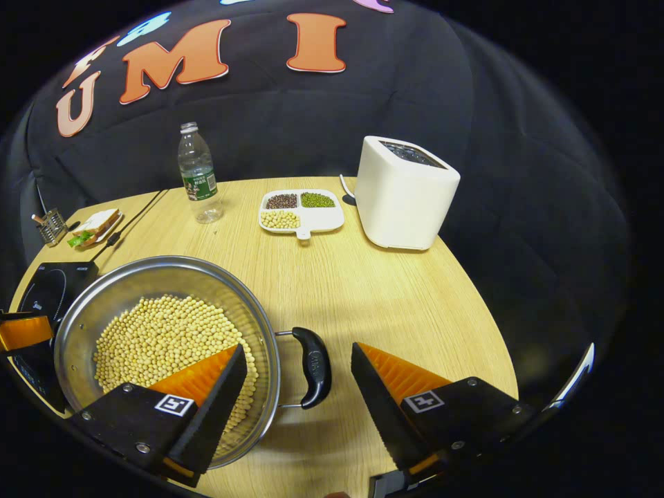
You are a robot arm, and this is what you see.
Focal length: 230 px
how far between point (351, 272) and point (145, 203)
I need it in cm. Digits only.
56.5
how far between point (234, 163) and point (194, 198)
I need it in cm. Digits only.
27.6
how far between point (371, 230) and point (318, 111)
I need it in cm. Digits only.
41.4
